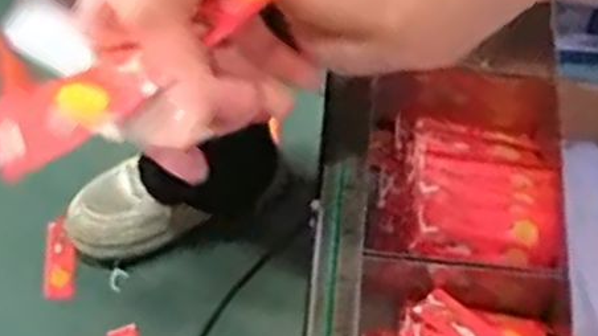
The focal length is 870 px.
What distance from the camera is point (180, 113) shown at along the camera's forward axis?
352 millimetres

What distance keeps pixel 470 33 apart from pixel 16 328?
672 mm

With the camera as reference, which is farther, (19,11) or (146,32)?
(19,11)

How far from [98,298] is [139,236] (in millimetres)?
83

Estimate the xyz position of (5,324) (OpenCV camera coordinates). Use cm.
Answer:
(-30.4, 16.3, 90.6)

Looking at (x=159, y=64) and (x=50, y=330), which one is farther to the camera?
(x=50, y=330)

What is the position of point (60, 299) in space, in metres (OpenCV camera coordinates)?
(-0.251, 0.139, 0.920)

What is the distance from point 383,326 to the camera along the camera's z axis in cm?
58.5

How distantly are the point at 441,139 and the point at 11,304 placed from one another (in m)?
0.529

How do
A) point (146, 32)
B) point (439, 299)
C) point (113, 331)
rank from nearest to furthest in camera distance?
point (146, 32) → point (439, 299) → point (113, 331)

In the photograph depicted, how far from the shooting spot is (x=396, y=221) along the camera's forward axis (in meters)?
0.622

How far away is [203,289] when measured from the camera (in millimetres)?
930

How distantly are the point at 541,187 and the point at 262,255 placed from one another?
42.1 centimetres

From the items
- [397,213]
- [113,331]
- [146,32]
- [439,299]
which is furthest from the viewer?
[113,331]

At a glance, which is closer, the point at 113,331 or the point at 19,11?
the point at 19,11

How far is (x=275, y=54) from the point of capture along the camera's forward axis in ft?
1.329

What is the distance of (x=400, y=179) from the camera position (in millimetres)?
631

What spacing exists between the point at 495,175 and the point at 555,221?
5.1 centimetres

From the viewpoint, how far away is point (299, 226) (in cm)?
95.5

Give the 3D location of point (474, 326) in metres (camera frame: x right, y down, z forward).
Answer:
(0.109, 0.098, 0.536)

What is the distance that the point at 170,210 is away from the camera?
920 mm

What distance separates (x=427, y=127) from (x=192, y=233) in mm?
398

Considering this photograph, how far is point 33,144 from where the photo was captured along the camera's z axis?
1.086 ft
